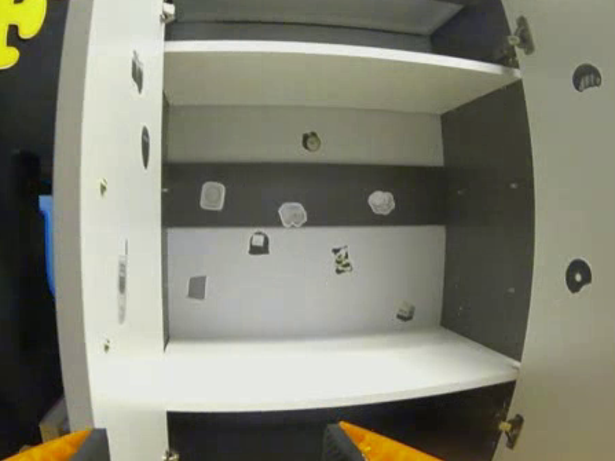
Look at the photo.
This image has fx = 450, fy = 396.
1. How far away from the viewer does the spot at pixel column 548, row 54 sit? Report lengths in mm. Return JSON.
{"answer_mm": 207}
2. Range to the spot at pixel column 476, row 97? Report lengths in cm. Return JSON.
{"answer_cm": 29.8}
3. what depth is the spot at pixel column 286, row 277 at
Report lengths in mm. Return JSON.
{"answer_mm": 346}
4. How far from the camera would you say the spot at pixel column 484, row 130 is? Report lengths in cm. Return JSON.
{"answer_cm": 29.7}
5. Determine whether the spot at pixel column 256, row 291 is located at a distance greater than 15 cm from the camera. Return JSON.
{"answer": true}
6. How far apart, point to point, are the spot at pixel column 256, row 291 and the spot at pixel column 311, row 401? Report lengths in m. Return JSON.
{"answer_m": 0.131}
